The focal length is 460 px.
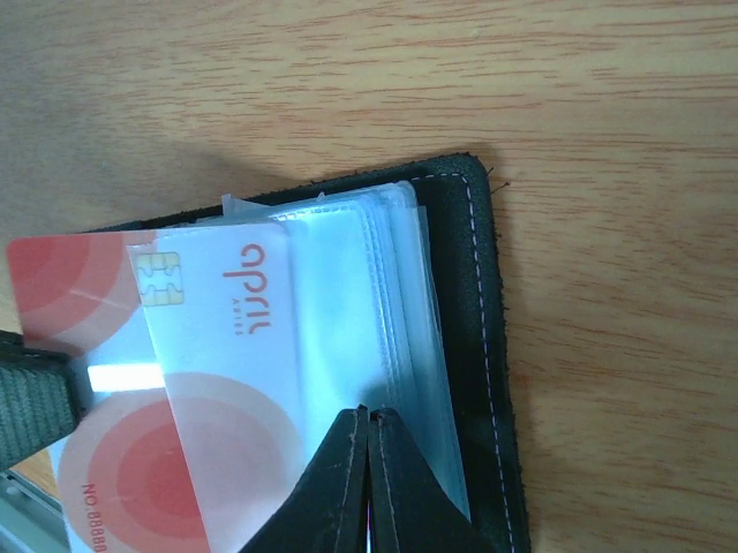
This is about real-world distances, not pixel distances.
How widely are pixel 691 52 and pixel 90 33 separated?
153 millimetres

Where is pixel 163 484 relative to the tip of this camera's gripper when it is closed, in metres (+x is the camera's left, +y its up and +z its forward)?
(0.045, -0.013, 0.003)

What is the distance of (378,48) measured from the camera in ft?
0.305

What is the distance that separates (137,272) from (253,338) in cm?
2.6

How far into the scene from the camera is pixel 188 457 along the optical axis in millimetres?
98

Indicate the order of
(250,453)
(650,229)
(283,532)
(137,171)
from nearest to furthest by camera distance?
(283,532) → (650,229) → (250,453) → (137,171)

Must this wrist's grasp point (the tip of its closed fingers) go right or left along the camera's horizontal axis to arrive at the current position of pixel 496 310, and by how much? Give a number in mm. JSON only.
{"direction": "right", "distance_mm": 24}

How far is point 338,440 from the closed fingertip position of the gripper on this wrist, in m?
0.021

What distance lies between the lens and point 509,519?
90 mm

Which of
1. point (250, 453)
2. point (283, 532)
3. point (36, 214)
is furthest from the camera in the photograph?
point (36, 214)

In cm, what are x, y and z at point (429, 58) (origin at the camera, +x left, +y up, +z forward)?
(-1.3, 4.2, 8.8)

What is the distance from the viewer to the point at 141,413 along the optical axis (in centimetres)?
9.6

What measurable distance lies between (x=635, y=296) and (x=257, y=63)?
95 mm

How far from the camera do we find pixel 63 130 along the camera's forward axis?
0.488ft

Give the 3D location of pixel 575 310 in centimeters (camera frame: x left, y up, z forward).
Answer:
(-3.8, -0.7, 8.2)

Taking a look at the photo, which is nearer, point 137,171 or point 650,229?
point 650,229

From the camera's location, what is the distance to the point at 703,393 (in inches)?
2.95

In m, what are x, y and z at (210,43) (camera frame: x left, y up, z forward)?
(0.039, 0.058, 0.114)

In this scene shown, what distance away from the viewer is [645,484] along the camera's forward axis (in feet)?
0.266

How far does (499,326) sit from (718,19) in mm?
59

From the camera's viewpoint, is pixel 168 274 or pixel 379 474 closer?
pixel 379 474

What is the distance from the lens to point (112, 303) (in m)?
0.091

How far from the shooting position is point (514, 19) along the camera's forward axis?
8.0cm

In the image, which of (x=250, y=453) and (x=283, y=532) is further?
(x=250, y=453)

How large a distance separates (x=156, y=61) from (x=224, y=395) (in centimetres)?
9.3

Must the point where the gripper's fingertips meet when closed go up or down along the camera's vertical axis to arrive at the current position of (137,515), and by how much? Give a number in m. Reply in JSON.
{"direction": "down", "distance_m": 0.020}

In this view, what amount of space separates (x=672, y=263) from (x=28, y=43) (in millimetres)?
196
